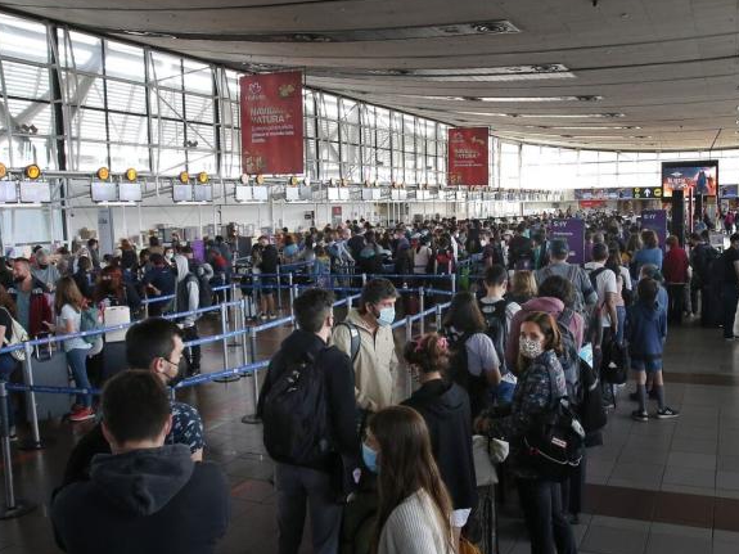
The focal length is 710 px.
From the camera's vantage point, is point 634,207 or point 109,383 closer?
point 109,383

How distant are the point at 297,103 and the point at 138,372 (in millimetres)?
13376

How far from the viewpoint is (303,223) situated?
29.7m

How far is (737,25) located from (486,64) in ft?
22.1

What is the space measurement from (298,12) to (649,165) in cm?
5384

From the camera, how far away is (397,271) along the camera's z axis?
14.9 metres

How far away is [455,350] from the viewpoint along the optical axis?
459 centimetres

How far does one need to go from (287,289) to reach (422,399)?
1465 centimetres

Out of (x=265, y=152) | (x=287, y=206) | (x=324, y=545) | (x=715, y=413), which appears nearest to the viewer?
(x=324, y=545)

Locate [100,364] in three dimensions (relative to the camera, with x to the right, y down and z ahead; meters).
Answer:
(-3.17, 1.03, 8.37)

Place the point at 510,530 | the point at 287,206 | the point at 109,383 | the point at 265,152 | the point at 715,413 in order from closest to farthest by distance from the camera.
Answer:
the point at 109,383, the point at 510,530, the point at 715,413, the point at 265,152, the point at 287,206

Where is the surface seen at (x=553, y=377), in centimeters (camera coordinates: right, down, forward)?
(97, 53, 369)

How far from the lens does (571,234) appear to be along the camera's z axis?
42.1ft

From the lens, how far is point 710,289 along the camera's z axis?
12.2 metres

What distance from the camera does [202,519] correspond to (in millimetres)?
1923

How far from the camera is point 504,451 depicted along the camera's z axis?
145 inches

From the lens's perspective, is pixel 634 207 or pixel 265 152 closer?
pixel 265 152

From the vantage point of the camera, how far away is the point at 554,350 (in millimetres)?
3901

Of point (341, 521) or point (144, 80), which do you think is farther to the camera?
point (144, 80)

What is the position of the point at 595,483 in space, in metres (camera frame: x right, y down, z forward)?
(1.78, 1.63, 5.51)

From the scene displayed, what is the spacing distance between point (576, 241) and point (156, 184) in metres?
12.5

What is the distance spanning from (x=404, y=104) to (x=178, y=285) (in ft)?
76.4

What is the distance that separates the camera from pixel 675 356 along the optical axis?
10143mm
